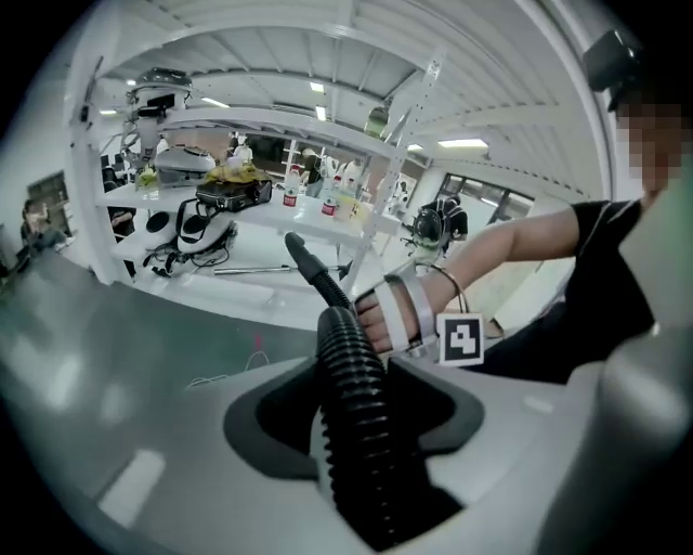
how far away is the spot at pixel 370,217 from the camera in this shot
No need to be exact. 0.71 m or so.
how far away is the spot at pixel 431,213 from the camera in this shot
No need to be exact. 1.61 m or so.
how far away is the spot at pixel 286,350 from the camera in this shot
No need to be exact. 0.97 m or so.
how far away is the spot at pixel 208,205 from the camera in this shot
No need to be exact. 0.56 m or so.
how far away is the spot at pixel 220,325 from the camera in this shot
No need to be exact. 0.89 m or so.
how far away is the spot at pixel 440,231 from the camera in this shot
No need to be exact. 1.57 m or so.
